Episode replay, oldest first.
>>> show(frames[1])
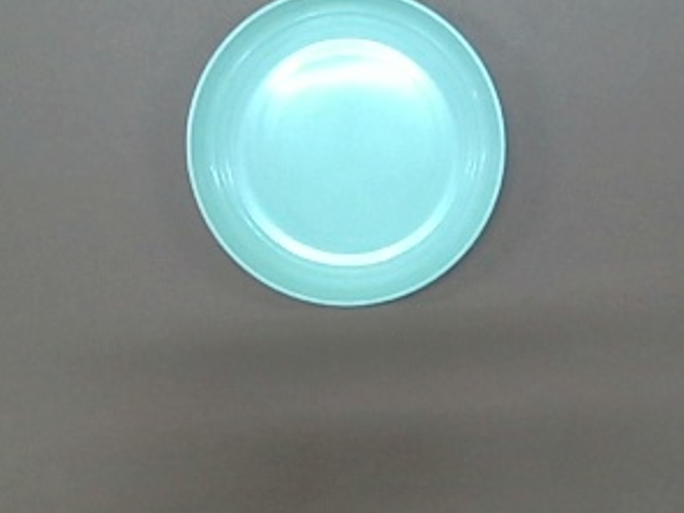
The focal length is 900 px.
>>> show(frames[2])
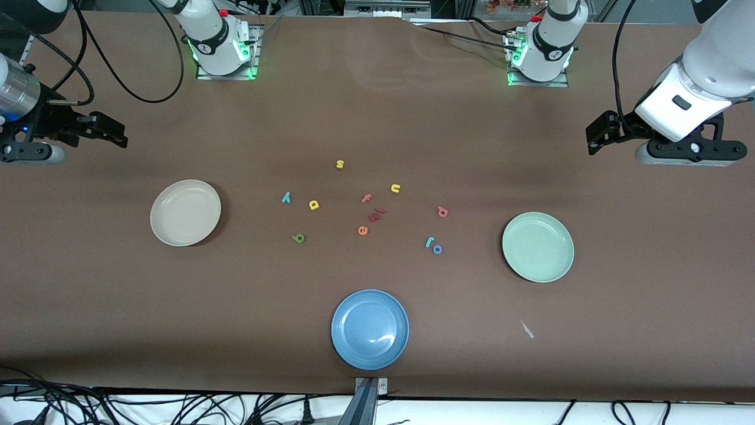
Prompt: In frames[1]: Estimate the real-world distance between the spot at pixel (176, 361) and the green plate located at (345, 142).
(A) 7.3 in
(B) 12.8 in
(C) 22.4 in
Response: (A)

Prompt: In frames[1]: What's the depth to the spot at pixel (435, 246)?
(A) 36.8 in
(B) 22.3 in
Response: (B)

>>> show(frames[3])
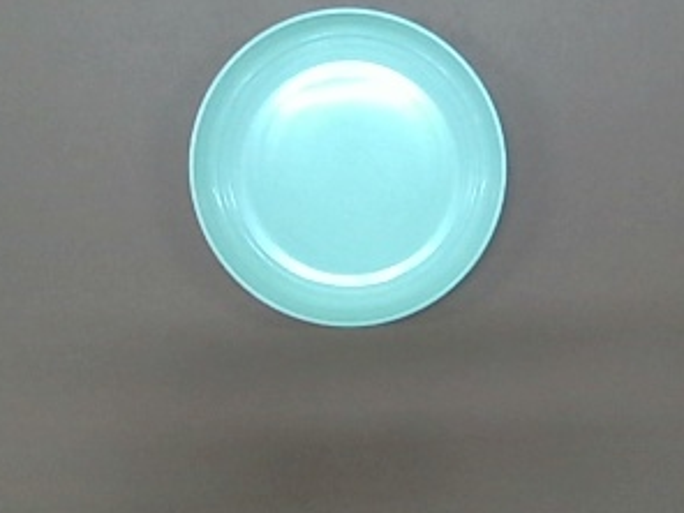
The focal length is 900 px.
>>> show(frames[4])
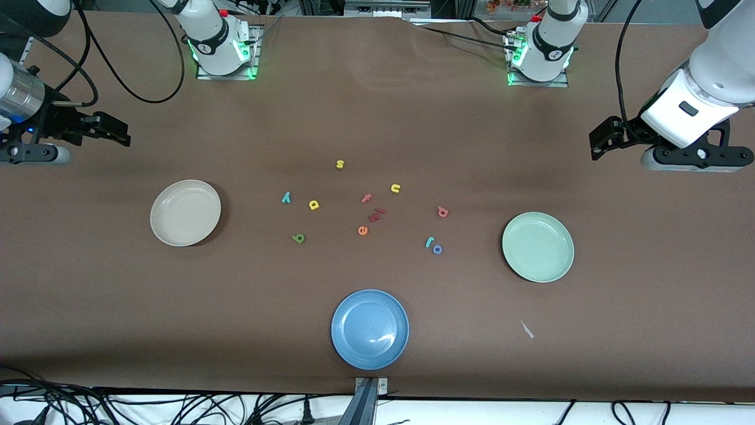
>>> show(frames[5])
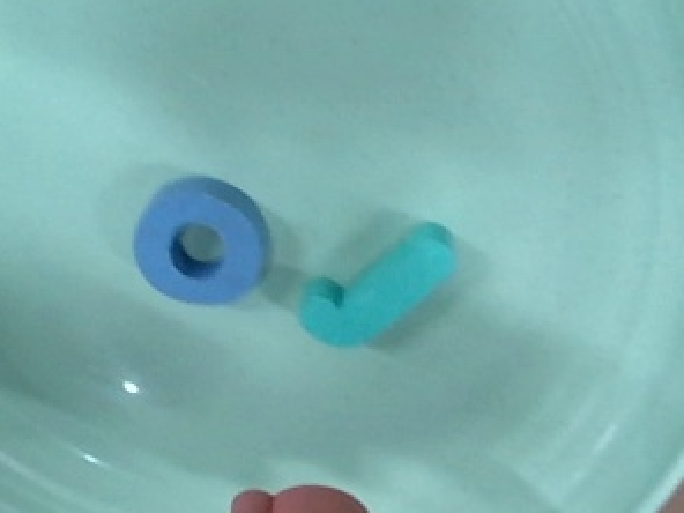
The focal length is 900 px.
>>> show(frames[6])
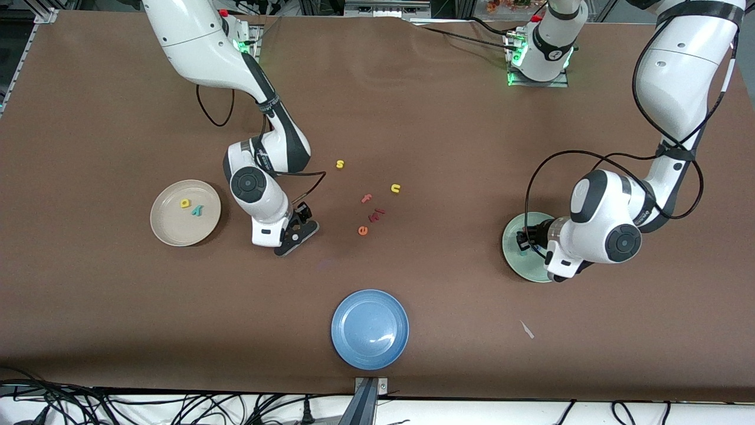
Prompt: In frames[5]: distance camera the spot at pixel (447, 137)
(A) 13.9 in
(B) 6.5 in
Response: (B)

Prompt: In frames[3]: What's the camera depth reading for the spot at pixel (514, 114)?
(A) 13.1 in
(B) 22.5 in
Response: (B)

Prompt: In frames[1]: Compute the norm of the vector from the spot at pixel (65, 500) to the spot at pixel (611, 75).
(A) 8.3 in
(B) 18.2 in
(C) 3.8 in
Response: (B)

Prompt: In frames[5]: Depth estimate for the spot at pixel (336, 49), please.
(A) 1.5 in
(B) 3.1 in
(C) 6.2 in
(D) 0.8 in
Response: (C)

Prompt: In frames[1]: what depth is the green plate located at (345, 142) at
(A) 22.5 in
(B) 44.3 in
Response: (A)

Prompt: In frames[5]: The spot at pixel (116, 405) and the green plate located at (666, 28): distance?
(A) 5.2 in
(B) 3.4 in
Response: (A)

